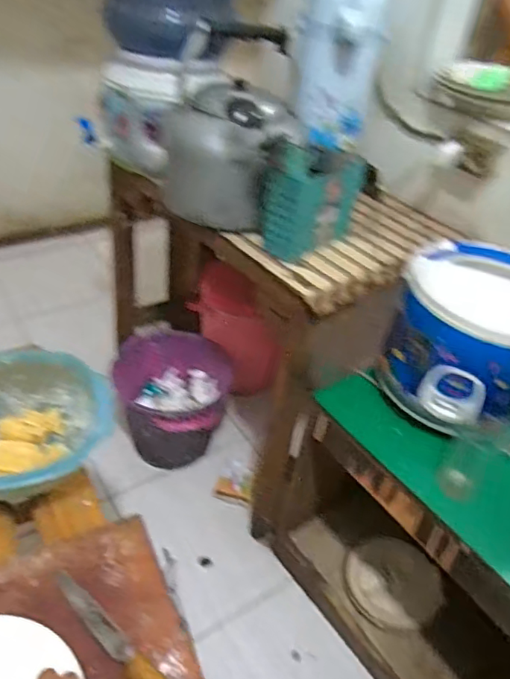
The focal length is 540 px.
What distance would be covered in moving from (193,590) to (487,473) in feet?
2.223

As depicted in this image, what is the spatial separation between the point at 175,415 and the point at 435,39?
959 mm

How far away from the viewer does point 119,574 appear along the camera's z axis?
67.7 centimetres

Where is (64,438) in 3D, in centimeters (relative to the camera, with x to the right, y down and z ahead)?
(-28.5, 14.8, 81.4)

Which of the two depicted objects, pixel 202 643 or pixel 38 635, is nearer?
pixel 38 635

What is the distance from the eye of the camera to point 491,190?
984mm

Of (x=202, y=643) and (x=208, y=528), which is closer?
(x=202, y=643)

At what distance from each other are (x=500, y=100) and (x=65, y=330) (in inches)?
75.33

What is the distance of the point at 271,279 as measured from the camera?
36.42 inches

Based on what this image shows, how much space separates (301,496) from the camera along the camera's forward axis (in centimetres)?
124.7

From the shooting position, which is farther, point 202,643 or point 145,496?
point 145,496

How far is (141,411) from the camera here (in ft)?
4.297

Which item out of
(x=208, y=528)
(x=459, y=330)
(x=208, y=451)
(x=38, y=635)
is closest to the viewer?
(x=38, y=635)

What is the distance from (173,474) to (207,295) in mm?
501

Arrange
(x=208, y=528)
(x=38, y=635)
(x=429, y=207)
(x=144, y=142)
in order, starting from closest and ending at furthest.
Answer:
(x=38, y=635), (x=144, y=142), (x=429, y=207), (x=208, y=528)

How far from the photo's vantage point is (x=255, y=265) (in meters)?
0.931

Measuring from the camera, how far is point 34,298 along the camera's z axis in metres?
2.299

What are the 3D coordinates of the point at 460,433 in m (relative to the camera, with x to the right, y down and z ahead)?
(0.317, 0.145, 0.839)

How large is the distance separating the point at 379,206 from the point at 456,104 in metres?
0.218

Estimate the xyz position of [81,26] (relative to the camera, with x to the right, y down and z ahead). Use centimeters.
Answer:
(-66.2, -119.8, 207.9)

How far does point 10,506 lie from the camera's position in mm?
724

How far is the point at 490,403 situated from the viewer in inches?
32.38

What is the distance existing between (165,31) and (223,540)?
1.084 metres
